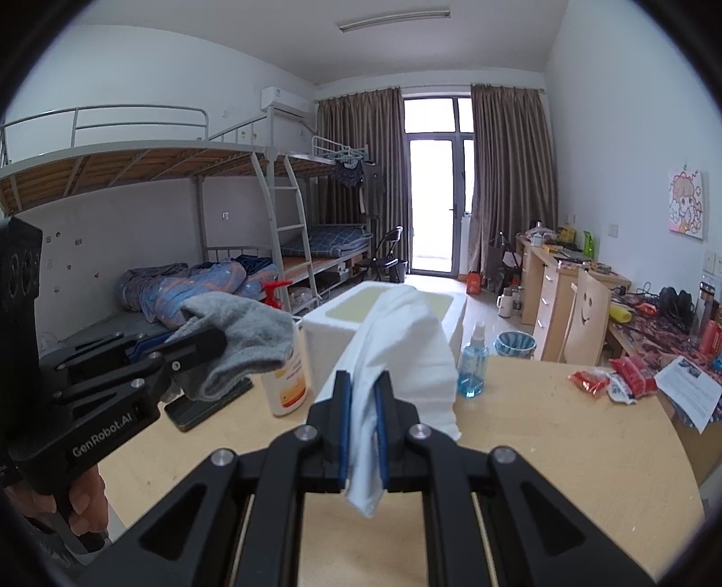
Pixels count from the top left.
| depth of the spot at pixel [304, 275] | 2.26 m |
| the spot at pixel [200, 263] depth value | 2.34 m |
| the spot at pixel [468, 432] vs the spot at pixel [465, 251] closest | the spot at pixel [468, 432] |
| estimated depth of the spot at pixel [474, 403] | 0.39 m |
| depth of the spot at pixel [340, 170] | 2.68 m |
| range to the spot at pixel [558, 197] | 2.54 m |
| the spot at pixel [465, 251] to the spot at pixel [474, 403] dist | 3.46 m |
